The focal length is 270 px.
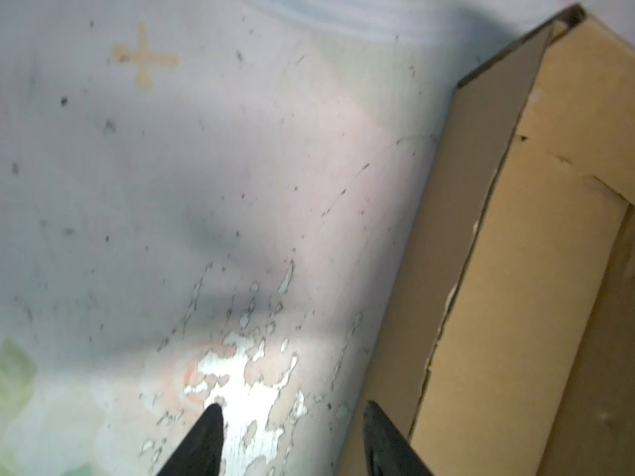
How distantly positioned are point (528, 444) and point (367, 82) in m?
0.23

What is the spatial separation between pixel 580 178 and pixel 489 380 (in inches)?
4.74

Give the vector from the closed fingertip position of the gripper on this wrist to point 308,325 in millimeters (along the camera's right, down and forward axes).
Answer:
(6, -16, 47)

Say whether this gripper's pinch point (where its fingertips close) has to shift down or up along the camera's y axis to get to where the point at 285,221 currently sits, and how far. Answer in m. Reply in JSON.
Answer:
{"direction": "up", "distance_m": 0.065}

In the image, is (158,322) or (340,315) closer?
(158,322)

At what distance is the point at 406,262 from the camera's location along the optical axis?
146 millimetres

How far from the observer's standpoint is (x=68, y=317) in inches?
3.95

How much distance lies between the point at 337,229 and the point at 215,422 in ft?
0.31

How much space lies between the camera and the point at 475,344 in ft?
0.52

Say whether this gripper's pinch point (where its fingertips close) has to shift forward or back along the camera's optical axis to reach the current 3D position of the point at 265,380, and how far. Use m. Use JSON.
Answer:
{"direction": "forward", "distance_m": 0.040}

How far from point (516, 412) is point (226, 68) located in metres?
0.24

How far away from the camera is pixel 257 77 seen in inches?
4.94

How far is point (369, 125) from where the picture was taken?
0.14 meters

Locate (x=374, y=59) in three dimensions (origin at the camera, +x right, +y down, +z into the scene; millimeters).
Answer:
(27, -82, 144)

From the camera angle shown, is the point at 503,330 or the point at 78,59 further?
the point at 503,330

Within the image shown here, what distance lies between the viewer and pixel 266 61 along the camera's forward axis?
0.13 m

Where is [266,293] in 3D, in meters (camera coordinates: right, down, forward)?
(-0.026, 0.026, 0.128)

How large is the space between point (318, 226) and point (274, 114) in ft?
0.18

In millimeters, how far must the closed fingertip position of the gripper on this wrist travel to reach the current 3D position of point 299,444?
65

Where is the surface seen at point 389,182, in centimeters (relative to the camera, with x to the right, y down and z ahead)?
(3.7, -2.7, 14.9)

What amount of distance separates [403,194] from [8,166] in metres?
0.18

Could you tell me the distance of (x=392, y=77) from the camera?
148 mm

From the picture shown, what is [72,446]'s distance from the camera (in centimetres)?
10.0

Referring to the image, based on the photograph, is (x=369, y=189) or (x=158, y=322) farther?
(x=369, y=189)

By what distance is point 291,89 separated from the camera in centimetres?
13.1
